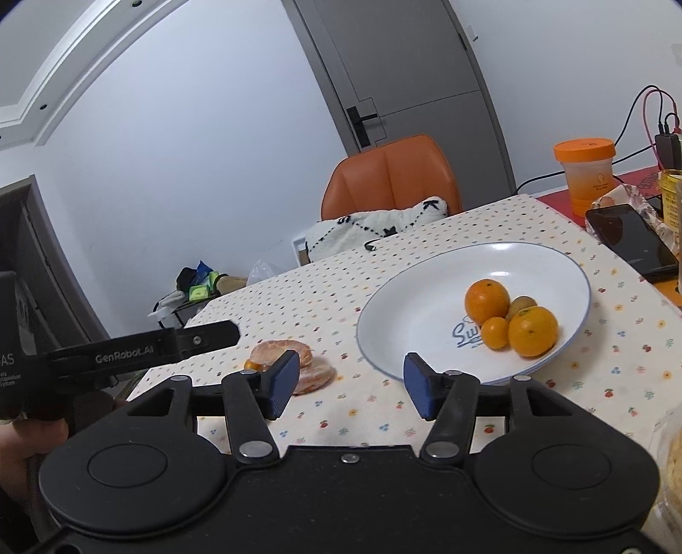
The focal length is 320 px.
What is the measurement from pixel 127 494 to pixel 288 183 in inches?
73.85

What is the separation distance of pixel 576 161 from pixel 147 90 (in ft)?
7.610

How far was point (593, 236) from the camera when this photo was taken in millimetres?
302

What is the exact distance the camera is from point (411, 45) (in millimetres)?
1380

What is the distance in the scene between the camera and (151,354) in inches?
6.07

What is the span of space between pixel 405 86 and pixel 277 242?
3.939 feet

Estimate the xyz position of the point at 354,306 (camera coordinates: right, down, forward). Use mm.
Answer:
(5, 32, 408)

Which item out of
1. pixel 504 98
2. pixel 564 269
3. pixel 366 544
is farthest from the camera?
pixel 504 98

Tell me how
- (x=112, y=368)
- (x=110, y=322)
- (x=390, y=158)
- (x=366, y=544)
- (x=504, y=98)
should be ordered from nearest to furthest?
1. (x=366, y=544)
2. (x=112, y=368)
3. (x=390, y=158)
4. (x=504, y=98)
5. (x=110, y=322)

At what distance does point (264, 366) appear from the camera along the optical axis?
1.022 ft

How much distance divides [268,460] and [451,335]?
0.812 ft

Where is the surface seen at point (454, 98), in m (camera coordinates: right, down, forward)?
(0.578, -1.019, 1.493)

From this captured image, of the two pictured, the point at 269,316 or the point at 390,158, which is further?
the point at 390,158

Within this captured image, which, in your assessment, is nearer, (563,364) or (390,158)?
(563,364)

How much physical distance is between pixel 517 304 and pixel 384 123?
1.620 metres

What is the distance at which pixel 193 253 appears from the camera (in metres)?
1.991

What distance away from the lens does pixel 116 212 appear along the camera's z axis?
1881 mm

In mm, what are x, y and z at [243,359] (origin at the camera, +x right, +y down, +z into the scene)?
(-140, 102, 390)

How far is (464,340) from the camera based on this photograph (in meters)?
0.262

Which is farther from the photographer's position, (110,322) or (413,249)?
(110,322)

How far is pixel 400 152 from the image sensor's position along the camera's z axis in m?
0.969

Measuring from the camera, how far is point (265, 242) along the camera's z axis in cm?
193.5

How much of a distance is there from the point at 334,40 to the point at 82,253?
2.570 metres
